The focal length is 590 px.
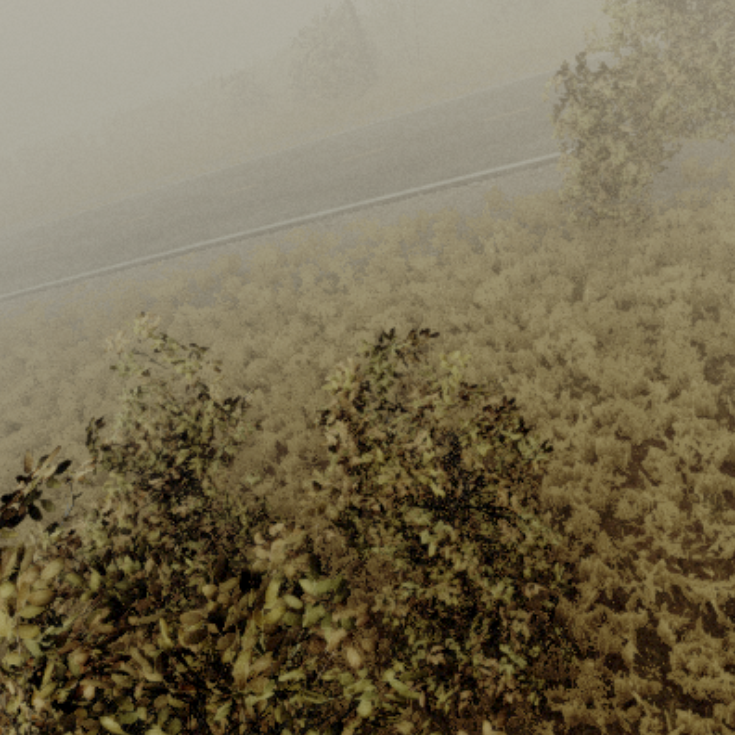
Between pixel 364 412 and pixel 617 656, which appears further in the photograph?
pixel 617 656

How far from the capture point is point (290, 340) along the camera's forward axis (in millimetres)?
12616

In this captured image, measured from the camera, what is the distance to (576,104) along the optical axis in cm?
943

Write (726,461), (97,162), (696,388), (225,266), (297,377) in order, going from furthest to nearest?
(97,162) → (225,266) → (297,377) → (696,388) → (726,461)

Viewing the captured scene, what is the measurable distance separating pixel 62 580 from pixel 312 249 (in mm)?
11788

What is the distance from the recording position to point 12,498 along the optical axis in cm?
298

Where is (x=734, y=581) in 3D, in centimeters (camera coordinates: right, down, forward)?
(374, 214, 615)

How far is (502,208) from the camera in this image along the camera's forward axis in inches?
551

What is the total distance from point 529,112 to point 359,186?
18.7ft

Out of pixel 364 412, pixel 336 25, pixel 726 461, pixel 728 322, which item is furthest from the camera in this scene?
pixel 336 25

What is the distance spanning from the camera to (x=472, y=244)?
1335 cm

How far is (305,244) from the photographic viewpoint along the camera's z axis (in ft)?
51.1

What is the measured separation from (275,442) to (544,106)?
1313cm

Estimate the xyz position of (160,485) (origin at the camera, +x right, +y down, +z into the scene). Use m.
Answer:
(-1.94, 1.07, 5.85)

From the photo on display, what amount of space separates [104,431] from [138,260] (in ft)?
29.5

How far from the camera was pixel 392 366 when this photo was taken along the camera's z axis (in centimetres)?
486

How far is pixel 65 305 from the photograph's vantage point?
1950cm

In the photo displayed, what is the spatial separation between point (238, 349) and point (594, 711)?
9.64m

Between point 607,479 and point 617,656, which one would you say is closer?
point 617,656

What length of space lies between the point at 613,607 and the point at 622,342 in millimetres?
4182

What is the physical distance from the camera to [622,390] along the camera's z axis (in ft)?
28.6
